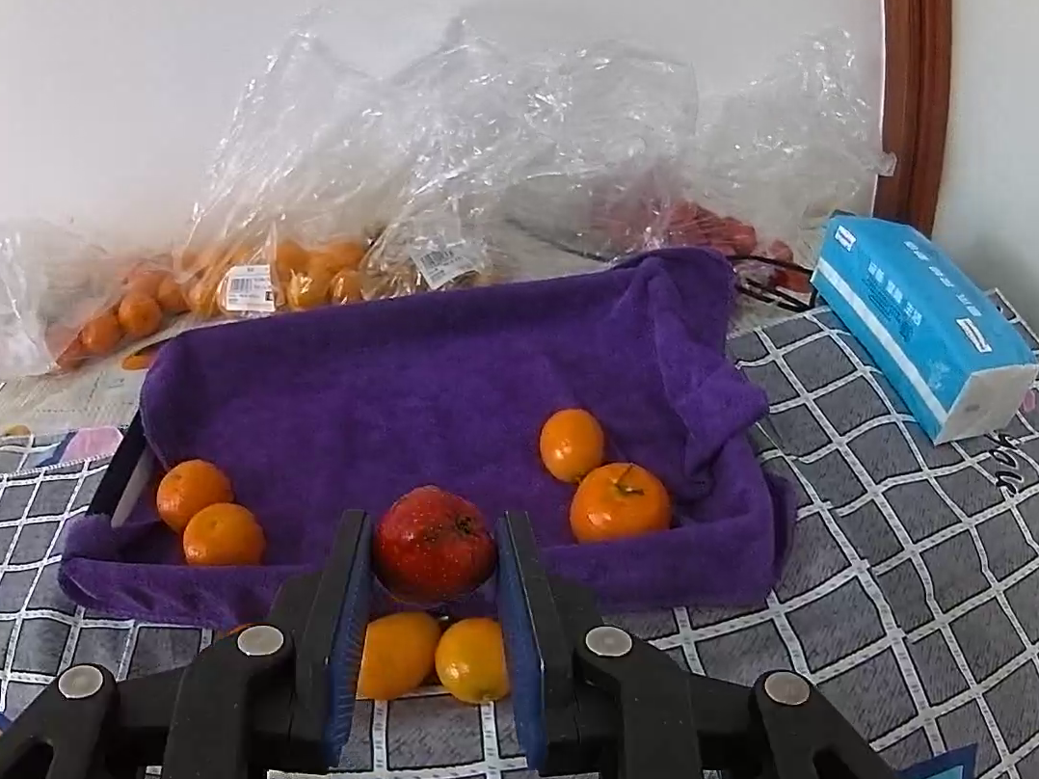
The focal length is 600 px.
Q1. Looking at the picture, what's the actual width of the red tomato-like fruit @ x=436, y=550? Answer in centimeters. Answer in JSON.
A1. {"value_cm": 2.3}

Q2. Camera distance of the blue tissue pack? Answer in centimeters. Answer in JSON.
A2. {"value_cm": 23.6}

